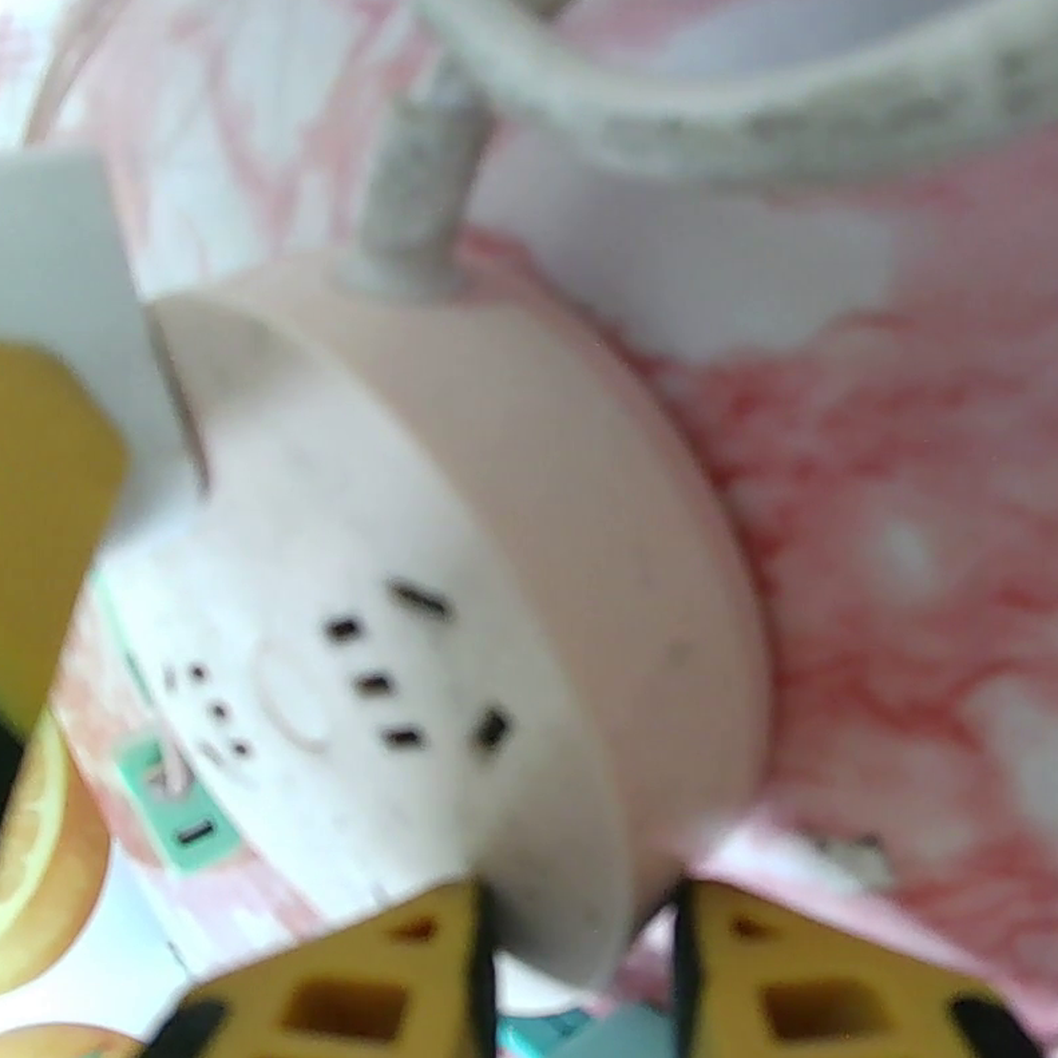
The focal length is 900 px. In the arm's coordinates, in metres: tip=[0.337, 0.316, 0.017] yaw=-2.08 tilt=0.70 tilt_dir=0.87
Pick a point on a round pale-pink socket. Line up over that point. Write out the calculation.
Round pale-pink socket: pixel (486, 589)
Spot straight below the gripper: (612, 934)
Gap right in the picture: about -0.006 m
Gap up in the picture: about 0.045 m
Picture right, in the arm's axes = (cos(yaw), sin(yaw)) = (cos(-2.08), sin(-2.08)) = (-0.487, -0.873)
Picture up, in the arm's axes = (-sin(yaw), cos(yaw)) = (0.873, -0.487)
Move = gap right * picture right + gap up * picture up = -0.006 * (-0.487, -0.873) + 0.045 * (0.873, -0.487) = (0.042, -0.017) m
New position = tip + move = (0.337, 0.316) + (0.042, -0.017) = (0.379, 0.299) m
Distance to move = sqrt(0.042^2 + (-0.017)^2) = 0.045 m
Lined up before the move (within 0.02 m)? 0.045 >= 0.02, so no
